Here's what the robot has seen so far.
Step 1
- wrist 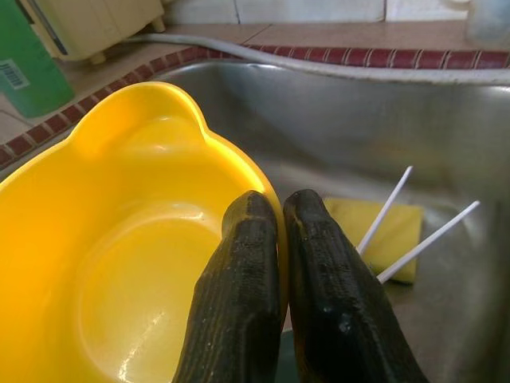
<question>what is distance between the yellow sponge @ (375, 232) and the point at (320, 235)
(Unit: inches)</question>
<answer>9.3</answer>
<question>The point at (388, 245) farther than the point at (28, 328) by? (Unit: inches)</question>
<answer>5.7</answer>
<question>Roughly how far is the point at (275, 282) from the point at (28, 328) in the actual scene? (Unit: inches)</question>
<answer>4.9</answer>
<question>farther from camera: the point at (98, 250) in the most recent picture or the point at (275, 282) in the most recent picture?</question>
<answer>point at (98, 250) in the most recent picture</answer>
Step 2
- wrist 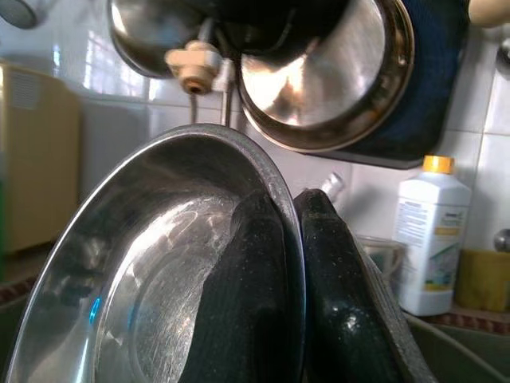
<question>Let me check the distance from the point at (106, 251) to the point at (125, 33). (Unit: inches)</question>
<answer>15.6</answer>
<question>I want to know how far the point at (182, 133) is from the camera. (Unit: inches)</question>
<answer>5.5</answer>
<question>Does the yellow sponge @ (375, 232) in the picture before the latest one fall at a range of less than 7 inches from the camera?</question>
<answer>no</answer>
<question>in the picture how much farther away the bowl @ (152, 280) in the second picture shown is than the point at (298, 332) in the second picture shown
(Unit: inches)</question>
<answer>4.1</answer>
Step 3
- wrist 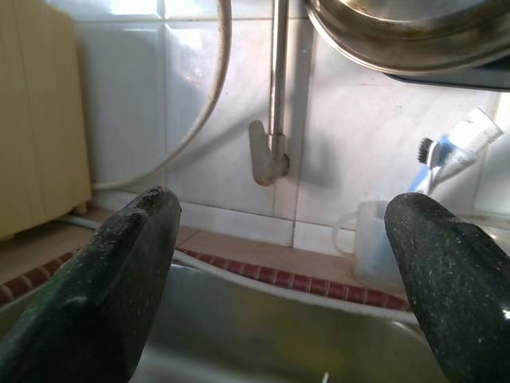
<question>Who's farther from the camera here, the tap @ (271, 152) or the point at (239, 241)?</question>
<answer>point at (239, 241)</answer>
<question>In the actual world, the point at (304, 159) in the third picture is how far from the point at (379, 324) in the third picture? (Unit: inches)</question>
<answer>7.7</answer>
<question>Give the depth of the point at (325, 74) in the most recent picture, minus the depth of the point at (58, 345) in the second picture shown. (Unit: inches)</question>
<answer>7.7</answer>
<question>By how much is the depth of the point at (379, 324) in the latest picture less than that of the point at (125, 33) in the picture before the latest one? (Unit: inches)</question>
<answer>6.3</answer>
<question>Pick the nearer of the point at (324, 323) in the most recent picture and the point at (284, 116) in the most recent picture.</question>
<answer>point at (324, 323) in the most recent picture</answer>
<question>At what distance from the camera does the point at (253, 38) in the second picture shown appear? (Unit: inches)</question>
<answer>18.1</answer>
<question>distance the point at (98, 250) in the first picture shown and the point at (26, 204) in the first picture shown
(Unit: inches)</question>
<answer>1.5</answer>
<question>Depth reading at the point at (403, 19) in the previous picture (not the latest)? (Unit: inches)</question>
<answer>17.5</answer>
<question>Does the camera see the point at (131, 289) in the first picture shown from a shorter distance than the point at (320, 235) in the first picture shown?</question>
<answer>no</answer>
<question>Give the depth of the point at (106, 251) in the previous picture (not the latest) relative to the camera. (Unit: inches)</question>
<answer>7.1</answer>
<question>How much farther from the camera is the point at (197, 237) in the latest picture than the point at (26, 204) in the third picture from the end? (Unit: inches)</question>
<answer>12.0</answer>
